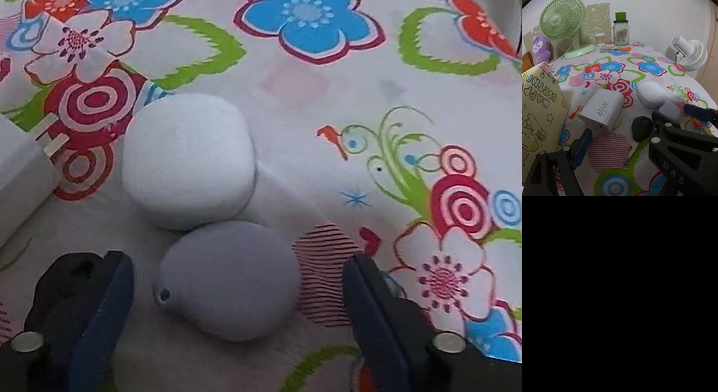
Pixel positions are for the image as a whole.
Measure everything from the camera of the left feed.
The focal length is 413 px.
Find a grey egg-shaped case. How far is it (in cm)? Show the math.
Location: (234, 276)
Edges: (173, 244), (293, 312)
Apparent size = √((293 - 173)² + (312 - 244)²) = 138 px
Actual size ≈ 4.2 cm
Distance = focal length × actual size / apparent size = 413 × 4.2 / 138 = 12.6 cm
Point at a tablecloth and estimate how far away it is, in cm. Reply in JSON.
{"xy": [375, 99], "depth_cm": 17.5}
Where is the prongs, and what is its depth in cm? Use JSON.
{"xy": [54, 142], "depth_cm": 16.8}
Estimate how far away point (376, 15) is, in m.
0.22
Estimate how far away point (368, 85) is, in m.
0.18
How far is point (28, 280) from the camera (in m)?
0.13
